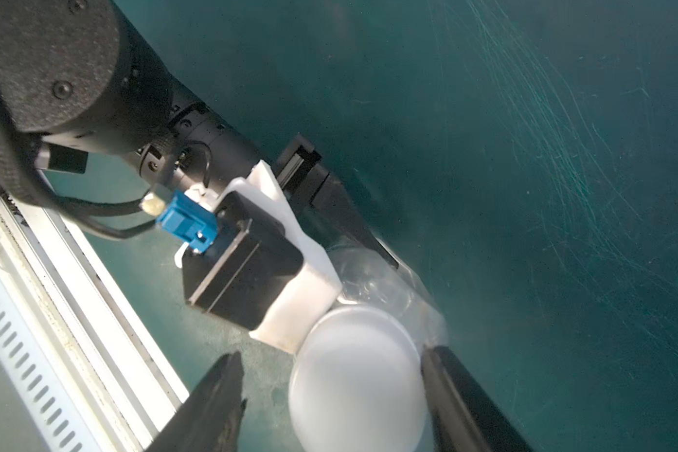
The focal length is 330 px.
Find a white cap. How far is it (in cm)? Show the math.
Location: (358, 409)
Edges: (289, 402), (423, 385)
Span in pixels = sqrt((423 - 289)^2 + (402 - 385)^2) = 135 px
Actual span: about 4.1 cm
Depth = focal length * actual span / span in pixels = 330 * 4.1 / 135 = 10.0 cm
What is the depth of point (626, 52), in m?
0.244
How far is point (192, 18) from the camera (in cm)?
30.2
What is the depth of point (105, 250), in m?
0.296
